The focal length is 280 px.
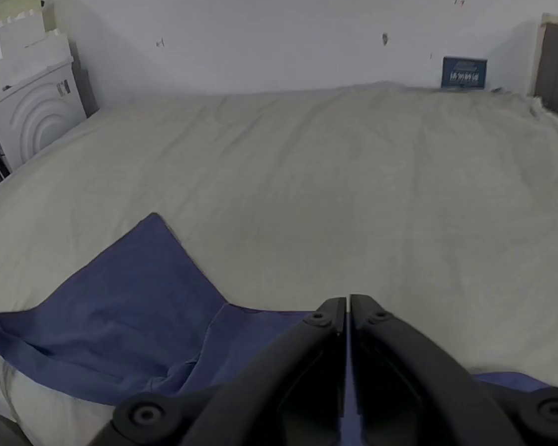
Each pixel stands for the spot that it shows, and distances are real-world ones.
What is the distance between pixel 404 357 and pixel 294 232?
352 millimetres

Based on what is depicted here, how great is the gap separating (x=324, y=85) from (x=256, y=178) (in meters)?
0.67

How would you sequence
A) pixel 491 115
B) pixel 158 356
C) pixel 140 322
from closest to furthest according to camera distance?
pixel 158 356
pixel 140 322
pixel 491 115

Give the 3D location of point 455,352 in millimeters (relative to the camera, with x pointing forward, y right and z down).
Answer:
(238, 171, 144)

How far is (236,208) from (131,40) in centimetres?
123.4

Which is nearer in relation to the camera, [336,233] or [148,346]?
[148,346]

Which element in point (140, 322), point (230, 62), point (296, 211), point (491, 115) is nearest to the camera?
point (140, 322)

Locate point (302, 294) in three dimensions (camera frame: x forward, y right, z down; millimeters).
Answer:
(340, 26, 88)

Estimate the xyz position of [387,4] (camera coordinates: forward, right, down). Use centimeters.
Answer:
(71.7, 33.4, -75.2)

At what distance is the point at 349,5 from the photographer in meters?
0.76

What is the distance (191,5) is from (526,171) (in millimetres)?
1286

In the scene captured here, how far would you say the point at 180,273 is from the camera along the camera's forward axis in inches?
15.68

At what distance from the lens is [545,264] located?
0.834ft

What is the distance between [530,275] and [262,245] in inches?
14.49

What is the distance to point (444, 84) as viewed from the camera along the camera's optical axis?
2.740ft

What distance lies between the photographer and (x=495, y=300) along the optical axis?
0.26 metres

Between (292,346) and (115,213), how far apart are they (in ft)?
1.88

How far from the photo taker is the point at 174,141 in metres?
0.75

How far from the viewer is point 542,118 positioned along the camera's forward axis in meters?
0.48

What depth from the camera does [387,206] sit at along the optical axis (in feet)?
1.35

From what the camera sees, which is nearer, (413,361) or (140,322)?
(413,361)

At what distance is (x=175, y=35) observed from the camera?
1.02m

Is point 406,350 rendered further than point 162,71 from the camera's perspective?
No
